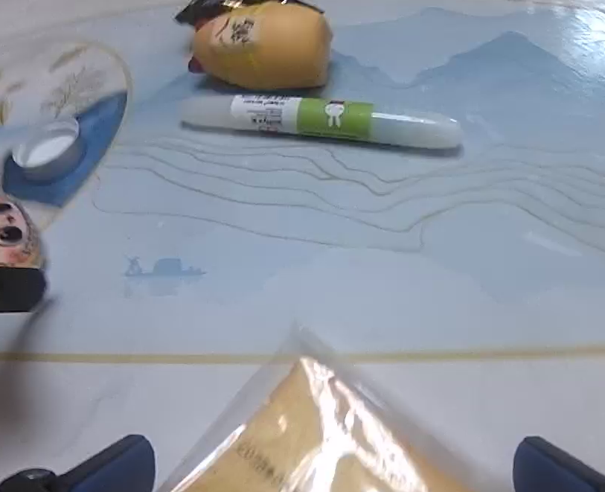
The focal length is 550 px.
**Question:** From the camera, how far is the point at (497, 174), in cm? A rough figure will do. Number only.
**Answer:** 25

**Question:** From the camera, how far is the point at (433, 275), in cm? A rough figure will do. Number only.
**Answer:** 22

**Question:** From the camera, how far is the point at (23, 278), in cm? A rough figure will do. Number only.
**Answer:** 19

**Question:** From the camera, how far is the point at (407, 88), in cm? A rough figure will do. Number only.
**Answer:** 29

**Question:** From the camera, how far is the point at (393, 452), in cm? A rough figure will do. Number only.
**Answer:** 13

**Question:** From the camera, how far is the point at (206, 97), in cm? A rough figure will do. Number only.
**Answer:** 28

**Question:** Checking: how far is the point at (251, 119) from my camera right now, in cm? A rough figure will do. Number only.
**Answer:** 27

